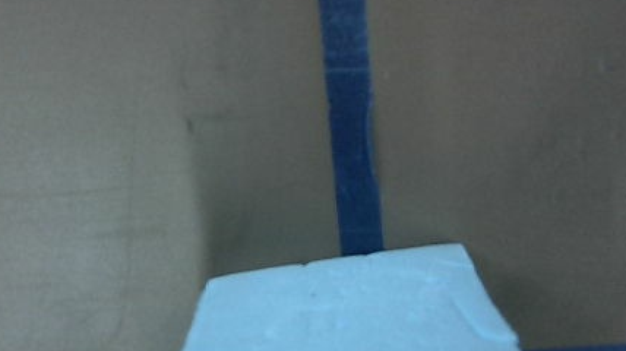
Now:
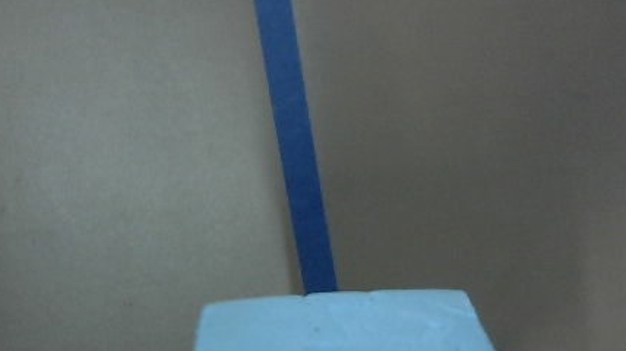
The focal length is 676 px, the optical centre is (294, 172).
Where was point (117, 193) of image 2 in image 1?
out of view
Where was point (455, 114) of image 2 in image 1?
out of view
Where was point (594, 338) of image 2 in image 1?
out of view
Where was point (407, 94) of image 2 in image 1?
out of view
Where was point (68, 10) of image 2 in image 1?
out of view
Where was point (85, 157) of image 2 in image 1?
out of view
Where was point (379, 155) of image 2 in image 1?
out of view
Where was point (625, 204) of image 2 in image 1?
out of view
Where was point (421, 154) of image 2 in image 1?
out of view
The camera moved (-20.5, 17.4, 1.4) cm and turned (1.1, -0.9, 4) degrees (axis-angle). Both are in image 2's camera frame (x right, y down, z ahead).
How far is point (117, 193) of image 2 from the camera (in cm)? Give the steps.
Match in image 1: out of view, so can't triangulate
Estimated depth: about 19.9 cm
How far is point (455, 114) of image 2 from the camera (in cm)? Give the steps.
Match in image 1: out of view, so can't triangulate
Estimated depth: about 18.9 cm
